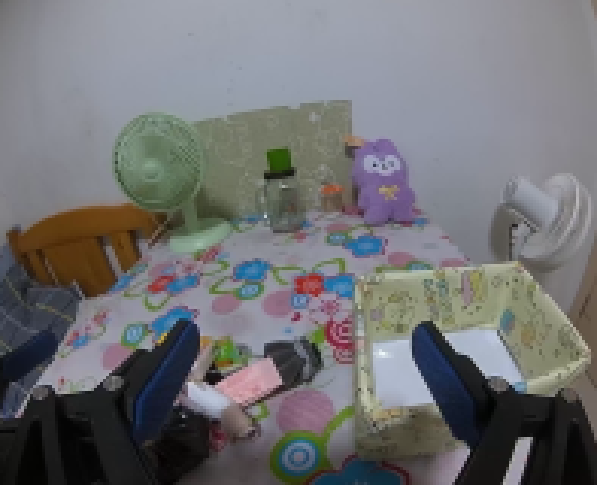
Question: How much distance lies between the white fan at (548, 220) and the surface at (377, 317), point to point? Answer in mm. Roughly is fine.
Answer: About 636mm.

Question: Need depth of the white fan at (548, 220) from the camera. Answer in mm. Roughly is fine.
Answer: About 533mm.

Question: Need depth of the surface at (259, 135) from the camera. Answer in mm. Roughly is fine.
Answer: About 698mm.

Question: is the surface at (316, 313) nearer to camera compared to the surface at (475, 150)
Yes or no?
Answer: Yes.

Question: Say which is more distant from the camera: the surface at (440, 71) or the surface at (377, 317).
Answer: The surface at (440, 71).

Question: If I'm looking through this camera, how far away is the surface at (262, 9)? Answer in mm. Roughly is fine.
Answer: About 543mm.

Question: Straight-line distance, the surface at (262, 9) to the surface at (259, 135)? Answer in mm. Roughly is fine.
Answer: About 354mm.

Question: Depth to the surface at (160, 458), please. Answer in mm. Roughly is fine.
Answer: About 174mm.

